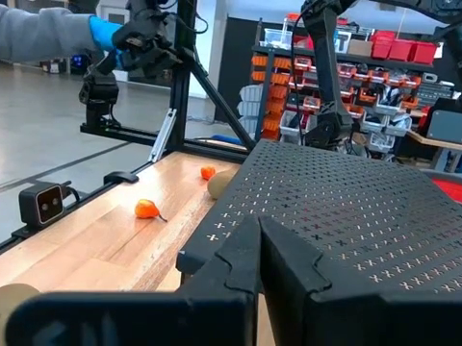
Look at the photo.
Relative to the TCP, is the brownish-green oval fruit near (x=0, y=303) off to the right? -> no
How much further along its pointing direction must the tool tip go to reach the level of the brownish-green oval fruit near (x=0, y=303)? -> Approximately 13.2 centimetres.
wrist camera vertical offset from the gripper's centerline to the brownish-green oval fruit near (x=0, y=303) -> 16.8 centimetres down relative to the gripper axis.
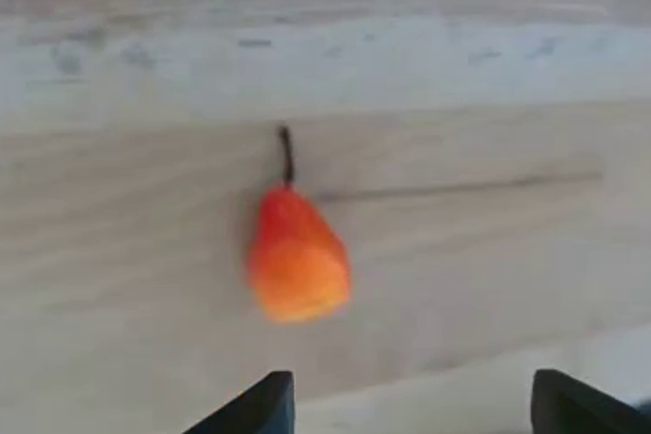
Relative to the TCP, is the small orange-red stemmed toy fruit off to the right? -> no
How much further along its pointing direction must the tool tip go to reach the level of the small orange-red stemmed toy fruit? -> Approximately 5.5 centimetres.
wrist camera vertical offset from the gripper's centerline to the small orange-red stemmed toy fruit -> 0.7 centimetres up relative to the gripper axis.
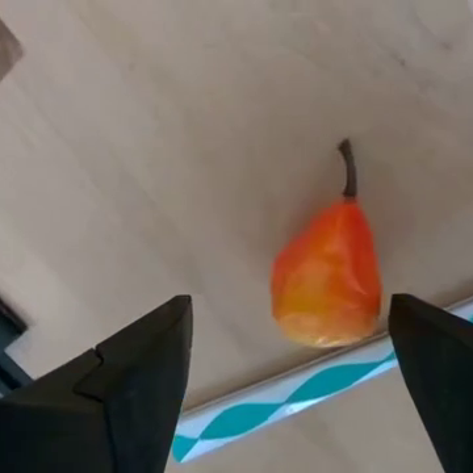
Relative to the TCP, is the dark stem off to the right? -> yes
How much further along its pointing direction must the tool tip go to reach the level of the dark stem? -> Approximately 1.9 centimetres.
wrist camera vertical offset from the gripper's centerline to the dark stem -> 2.7 centimetres up relative to the gripper axis.
